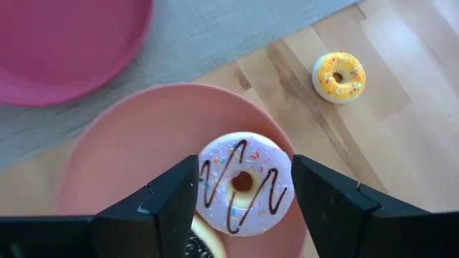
measured fingertip distance to the light pink plate at (136, 165): 0.128 metres
